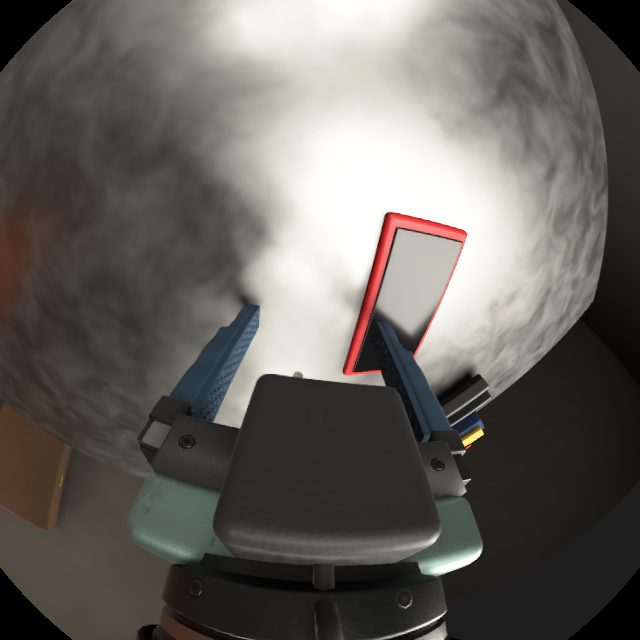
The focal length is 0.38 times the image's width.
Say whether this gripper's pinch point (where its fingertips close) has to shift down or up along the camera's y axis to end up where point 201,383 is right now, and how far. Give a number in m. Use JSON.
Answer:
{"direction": "down", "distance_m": 0.022}

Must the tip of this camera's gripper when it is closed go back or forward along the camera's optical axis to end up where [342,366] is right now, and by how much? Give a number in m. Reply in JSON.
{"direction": "forward", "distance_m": 0.054}

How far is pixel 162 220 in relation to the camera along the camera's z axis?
0.378 ft

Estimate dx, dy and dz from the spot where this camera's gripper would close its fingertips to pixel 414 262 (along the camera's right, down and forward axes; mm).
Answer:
(67, -42, -14)

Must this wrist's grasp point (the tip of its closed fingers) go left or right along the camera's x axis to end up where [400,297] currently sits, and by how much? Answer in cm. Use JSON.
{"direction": "right", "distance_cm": 6.1}

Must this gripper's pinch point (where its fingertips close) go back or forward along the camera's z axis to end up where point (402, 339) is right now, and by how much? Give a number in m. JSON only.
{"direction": "forward", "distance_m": 0.032}

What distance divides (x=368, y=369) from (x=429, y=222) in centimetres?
13.6

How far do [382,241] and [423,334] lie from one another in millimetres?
99

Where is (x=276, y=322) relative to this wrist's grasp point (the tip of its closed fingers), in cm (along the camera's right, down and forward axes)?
(-3.0, -0.1, 0.9)

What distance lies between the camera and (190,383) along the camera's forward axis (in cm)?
8.3

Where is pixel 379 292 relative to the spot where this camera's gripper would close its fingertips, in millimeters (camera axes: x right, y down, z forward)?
(43, -22, -3)

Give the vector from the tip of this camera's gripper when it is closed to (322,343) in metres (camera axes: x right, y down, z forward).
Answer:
(0.004, 0.016, 0.031)

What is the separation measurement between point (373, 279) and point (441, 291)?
62mm

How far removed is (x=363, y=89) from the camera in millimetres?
90

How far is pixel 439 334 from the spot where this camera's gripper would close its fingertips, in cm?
13.4

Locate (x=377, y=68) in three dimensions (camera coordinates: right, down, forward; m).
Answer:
(0.032, -0.141, 0.081)

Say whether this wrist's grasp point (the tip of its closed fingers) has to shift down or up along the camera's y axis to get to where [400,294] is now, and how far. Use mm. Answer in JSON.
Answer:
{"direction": "up", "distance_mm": 21}

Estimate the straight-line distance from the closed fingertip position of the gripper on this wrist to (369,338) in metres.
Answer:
0.05

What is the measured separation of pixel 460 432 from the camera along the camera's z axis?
0.34 metres

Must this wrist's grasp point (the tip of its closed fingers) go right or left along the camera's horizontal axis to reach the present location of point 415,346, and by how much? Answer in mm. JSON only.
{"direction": "right", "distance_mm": 89}
